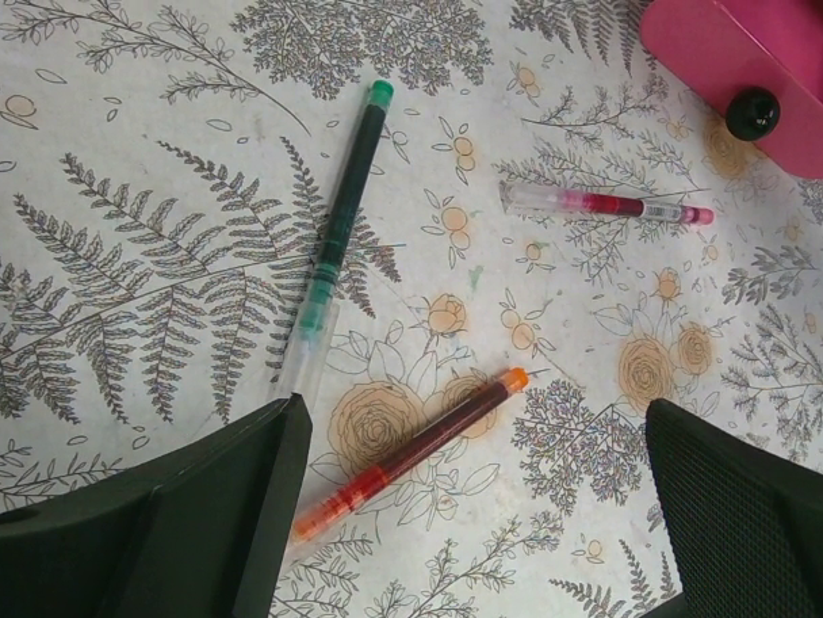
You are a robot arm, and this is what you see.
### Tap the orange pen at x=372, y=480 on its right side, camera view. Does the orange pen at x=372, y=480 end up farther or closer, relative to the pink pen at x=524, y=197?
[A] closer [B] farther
B

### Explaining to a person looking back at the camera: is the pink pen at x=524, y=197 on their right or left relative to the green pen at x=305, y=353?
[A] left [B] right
A

